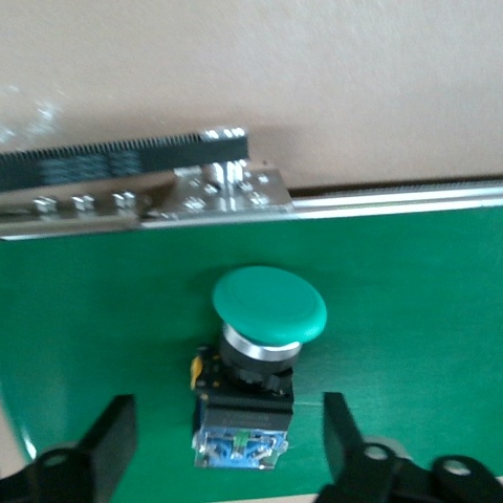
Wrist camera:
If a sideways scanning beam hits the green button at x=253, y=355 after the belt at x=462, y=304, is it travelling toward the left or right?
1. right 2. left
2
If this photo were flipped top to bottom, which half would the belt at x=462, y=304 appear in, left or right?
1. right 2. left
1
